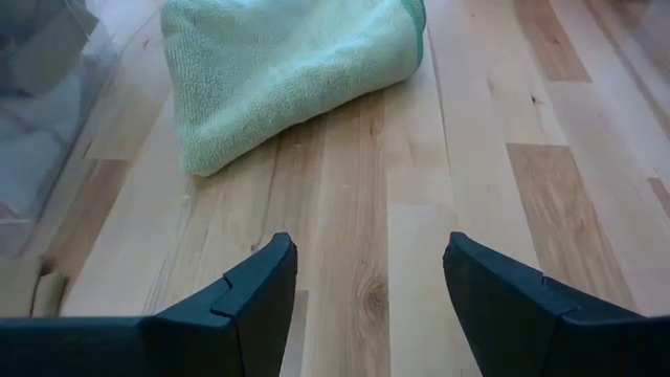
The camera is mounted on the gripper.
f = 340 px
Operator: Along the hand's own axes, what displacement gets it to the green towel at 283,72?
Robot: Left by 49 millimetres, then up by 53 millimetres, then forward by 153 millimetres.
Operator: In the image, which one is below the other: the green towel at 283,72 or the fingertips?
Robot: The fingertips.
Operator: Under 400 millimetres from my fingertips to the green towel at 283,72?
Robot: Yes.
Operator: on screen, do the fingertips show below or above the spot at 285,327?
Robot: Above.
